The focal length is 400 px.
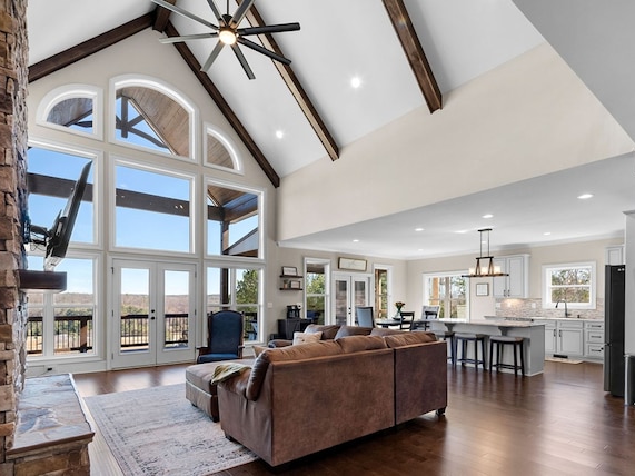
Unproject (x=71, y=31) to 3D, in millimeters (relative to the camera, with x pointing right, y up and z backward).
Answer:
(-3918, 3289, -6407)

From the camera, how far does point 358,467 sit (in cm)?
313

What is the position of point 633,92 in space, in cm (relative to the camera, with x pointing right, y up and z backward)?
(228, 105, -288)

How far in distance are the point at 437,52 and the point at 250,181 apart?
16.7 feet

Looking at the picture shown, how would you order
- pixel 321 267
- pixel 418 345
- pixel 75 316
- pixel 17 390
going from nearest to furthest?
pixel 17 390 < pixel 418 345 < pixel 75 316 < pixel 321 267

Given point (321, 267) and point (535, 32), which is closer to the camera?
point (535, 32)

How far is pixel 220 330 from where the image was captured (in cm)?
617

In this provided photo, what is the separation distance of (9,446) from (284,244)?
778 centimetres

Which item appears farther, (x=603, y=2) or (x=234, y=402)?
(x=234, y=402)

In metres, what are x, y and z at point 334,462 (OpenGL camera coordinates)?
(0.14, -1.81, -3.24)

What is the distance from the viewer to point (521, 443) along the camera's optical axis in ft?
11.8

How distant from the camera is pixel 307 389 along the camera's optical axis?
3.17 m

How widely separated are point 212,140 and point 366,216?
4.21m

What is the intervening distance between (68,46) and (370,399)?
7.35 metres

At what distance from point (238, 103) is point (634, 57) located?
7471mm

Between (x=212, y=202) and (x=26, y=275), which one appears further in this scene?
(x=212, y=202)

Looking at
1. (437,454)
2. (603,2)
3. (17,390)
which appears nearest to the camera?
(603,2)

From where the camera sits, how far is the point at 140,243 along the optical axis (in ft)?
25.2

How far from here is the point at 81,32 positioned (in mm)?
6669

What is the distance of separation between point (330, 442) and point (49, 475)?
6.47 ft

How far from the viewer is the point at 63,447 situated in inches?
86.2

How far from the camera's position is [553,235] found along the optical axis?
846 centimetres

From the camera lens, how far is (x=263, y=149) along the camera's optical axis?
9287 millimetres
